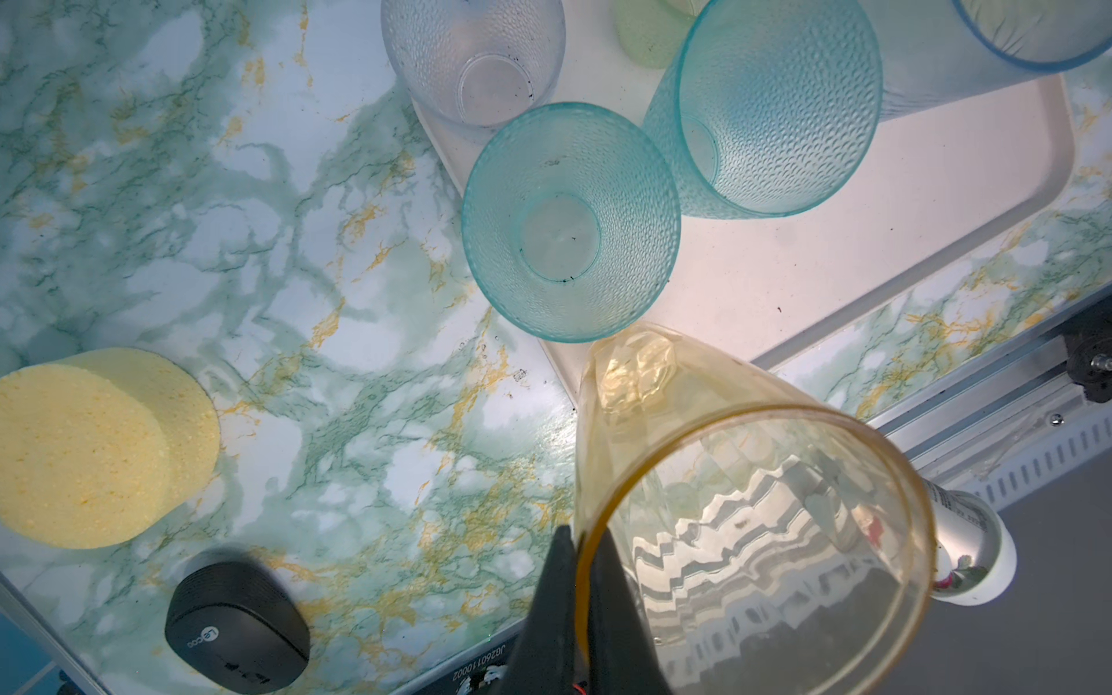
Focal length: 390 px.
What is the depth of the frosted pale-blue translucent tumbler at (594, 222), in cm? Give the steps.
Physical span ≈ 7.8 cm
Edge pixels: (462, 222), (680, 222)
Span in pixels = 680 - 462 = 218 px
Depth = focal length × physical span / span in pixels = 390 × 7.8 / 218 = 14.0 cm
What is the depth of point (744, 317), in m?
0.273
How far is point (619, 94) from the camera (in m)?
0.241
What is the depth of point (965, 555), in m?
0.247
